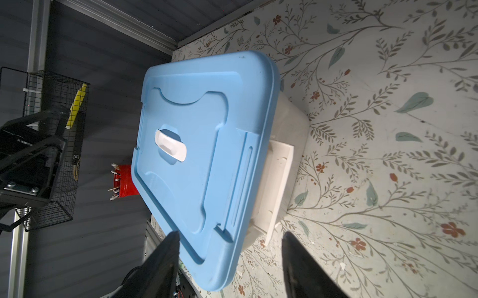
1. How far across, left or right, is the lid located at x=209, y=98 from the jaws in cm? Round it.
2 cm to the left
2. by how far is the lid located at x=209, y=98 above or below the gripper axis in the wrist cam image
(Unit: cm) Round it.
5 cm up
3. how far forward must the claw go to be level with the lid located at x=209, y=98
(Unit: cm) Round it.
13 cm
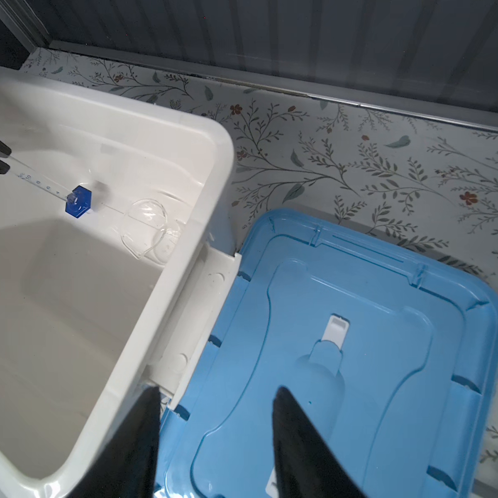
4. How far across, left or right, is the blue lid located at x=392, y=396 from the jaws in cm? Round it.
16 cm to the right
5. how far forward must the claw go to be level with the blue lid located at x=392, y=396
(Unit: cm) Round it.
10 cm
